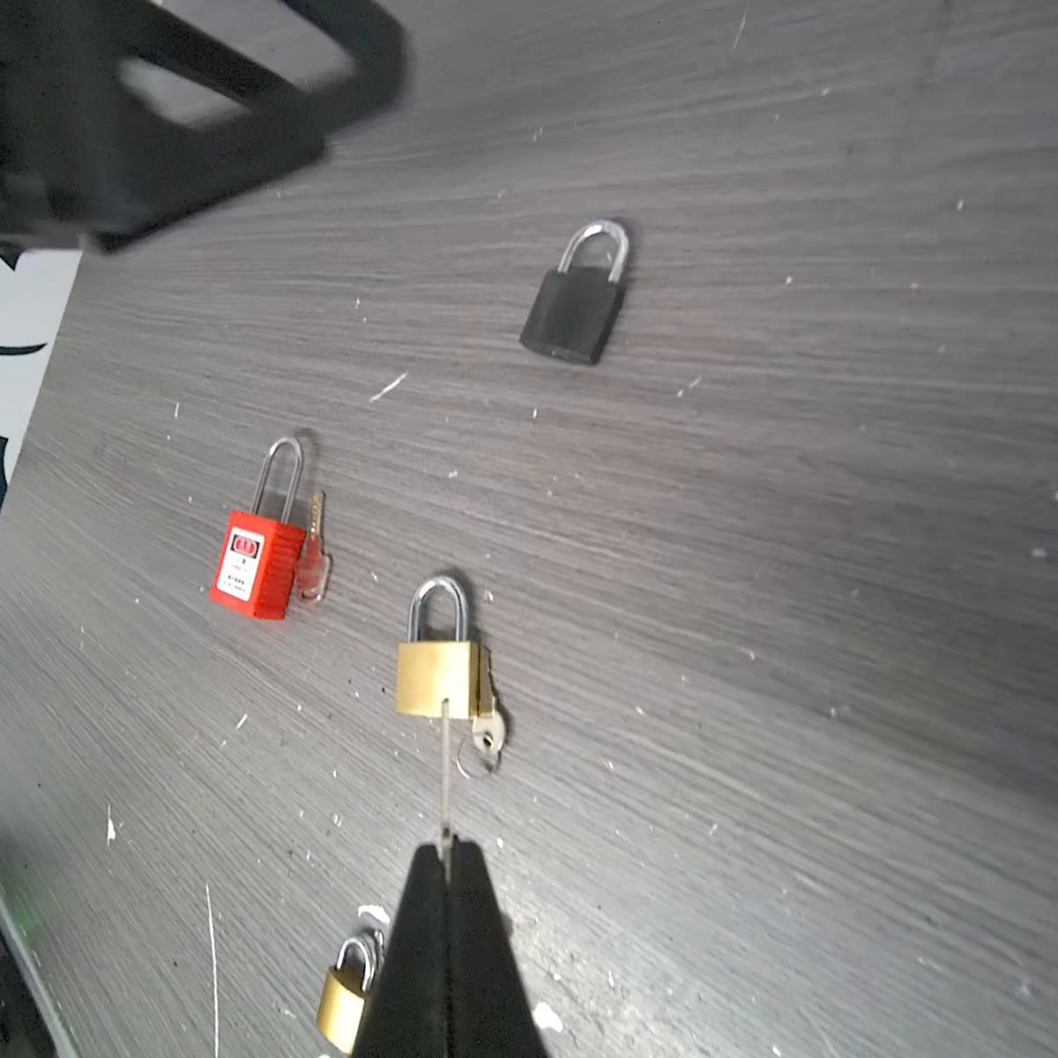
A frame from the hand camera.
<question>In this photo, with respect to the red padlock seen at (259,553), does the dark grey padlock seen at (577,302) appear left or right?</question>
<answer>Right.</answer>
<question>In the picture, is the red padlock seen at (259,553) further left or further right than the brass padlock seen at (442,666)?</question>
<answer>Left.</answer>
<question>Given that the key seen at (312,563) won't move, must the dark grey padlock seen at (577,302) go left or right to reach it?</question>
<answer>Left.</answer>
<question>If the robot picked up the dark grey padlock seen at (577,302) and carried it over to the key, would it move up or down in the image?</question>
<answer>Down.</answer>
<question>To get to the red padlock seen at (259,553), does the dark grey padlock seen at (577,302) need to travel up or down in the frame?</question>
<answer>Down.</answer>
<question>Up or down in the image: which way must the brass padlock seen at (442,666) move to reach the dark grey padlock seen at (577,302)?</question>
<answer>Up.</answer>
